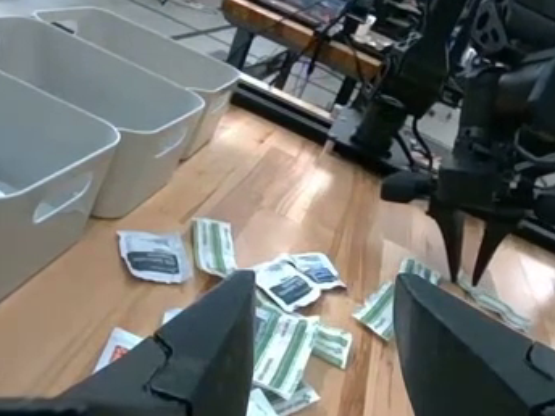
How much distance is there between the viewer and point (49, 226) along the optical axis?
300mm

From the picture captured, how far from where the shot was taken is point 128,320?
0.318 meters

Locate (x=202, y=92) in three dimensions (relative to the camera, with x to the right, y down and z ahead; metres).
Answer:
(-0.071, -0.109, 0.498)

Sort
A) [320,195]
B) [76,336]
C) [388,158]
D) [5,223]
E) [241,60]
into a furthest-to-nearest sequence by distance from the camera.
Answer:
[241,60] → [388,158] → [320,195] → [76,336] → [5,223]

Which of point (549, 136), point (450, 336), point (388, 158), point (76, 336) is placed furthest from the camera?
point (388, 158)

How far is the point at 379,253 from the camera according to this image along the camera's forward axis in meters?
0.528

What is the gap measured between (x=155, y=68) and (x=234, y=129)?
0.413 ft

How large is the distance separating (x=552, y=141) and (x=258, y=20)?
3.520ft

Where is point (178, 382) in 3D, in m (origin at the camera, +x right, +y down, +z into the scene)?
(-0.012, 0.021, 0.062)

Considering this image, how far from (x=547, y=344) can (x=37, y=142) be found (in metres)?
0.481

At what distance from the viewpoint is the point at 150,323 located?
0.322m

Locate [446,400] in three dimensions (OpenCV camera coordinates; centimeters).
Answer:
(2.6, 3.0, 8.0)

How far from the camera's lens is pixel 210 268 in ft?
1.290

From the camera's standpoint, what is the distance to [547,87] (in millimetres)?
416

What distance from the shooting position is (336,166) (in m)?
0.704

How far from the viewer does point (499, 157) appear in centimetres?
47.8

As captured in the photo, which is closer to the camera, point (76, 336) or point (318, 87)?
point (76, 336)

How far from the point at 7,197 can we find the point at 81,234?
0.114m

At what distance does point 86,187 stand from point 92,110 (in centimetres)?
20.4

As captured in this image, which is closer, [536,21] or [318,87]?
[536,21]

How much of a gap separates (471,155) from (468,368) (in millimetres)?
450

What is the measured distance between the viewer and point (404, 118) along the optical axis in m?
0.724

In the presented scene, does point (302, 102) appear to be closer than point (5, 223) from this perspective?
No
